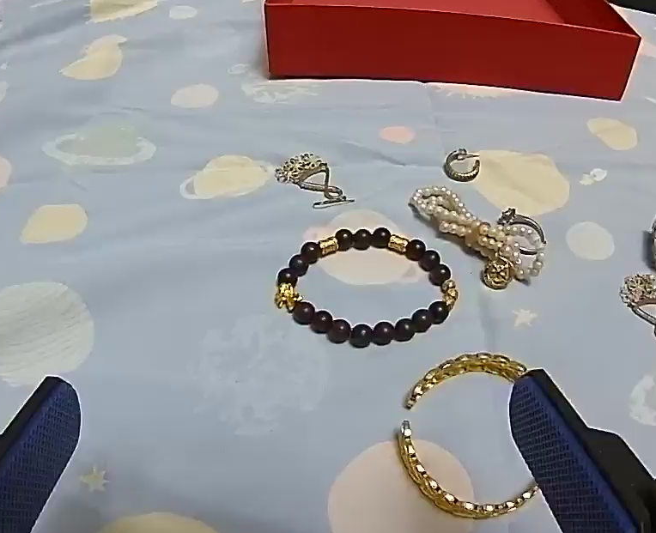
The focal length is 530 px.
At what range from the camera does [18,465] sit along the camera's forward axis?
0.080m

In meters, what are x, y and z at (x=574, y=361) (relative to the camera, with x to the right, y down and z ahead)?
(0.093, 0.037, 0.185)

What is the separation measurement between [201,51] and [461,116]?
0.184 metres

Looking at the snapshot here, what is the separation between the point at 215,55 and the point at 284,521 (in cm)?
29.7

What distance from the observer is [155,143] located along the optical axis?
271 mm

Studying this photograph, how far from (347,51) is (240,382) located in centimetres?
20.8

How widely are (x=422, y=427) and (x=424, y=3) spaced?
355mm

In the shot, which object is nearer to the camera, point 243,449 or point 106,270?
point 243,449

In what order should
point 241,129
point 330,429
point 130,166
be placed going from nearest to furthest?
point 330,429 < point 130,166 < point 241,129

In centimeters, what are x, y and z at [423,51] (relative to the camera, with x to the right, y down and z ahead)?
(5.8, -12.6, 29.4)

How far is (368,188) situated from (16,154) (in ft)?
0.664

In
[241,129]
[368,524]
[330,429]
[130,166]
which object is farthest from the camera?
[241,129]

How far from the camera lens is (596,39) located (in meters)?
0.274

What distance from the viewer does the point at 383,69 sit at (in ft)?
1.002

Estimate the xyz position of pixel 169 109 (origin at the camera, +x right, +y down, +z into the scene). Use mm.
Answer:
(-93, -92, 294)

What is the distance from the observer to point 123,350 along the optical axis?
0.615 ft

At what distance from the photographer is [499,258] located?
0.211m

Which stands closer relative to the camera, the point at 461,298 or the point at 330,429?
the point at 330,429

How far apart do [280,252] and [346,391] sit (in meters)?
0.069

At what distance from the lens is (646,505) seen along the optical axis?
0.219 feet

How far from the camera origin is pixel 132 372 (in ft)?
0.597

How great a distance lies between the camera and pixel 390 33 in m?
0.286
